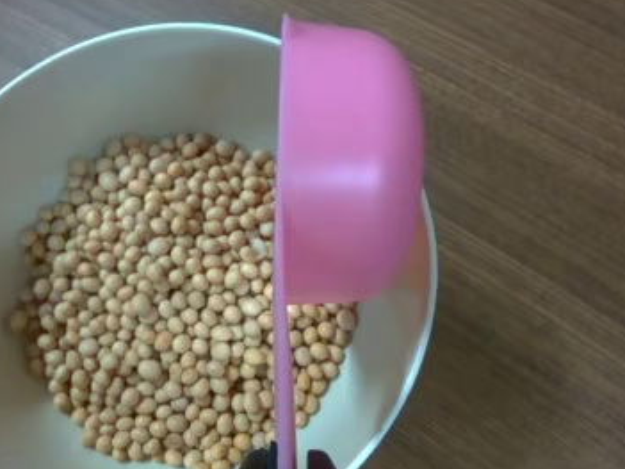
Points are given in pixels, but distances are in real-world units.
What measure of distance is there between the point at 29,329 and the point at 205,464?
85 mm

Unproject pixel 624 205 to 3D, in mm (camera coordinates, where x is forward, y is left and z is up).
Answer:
(276, -146, 13)

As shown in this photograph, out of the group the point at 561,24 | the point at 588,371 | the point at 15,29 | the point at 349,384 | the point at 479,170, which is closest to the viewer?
the point at 349,384

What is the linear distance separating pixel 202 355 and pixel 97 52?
0.113m

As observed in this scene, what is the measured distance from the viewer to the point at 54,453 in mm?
190

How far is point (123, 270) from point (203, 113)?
69 mm

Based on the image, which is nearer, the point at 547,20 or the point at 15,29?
the point at 547,20

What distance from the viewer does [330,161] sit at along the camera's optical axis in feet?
0.400

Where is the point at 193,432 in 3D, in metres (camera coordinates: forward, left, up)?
(0.202, 0.043, -0.071)

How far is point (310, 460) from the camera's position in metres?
0.084

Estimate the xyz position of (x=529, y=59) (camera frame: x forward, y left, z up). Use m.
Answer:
(0.306, -0.111, 0.089)

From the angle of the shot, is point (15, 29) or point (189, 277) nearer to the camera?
point (189, 277)

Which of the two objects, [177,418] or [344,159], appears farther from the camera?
[177,418]

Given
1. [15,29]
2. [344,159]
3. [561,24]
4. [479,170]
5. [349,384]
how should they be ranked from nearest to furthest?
[344,159] → [349,384] → [479,170] → [561,24] → [15,29]

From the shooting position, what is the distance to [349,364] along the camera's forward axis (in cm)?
20.9

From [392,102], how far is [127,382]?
0.145 meters

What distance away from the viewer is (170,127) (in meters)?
0.235

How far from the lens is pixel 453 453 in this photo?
0.243 metres

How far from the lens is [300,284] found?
13.4 centimetres

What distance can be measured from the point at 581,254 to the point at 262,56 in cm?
17.2

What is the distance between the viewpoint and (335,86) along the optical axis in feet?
0.416

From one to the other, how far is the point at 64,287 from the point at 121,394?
4.6cm

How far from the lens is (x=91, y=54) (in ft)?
0.661
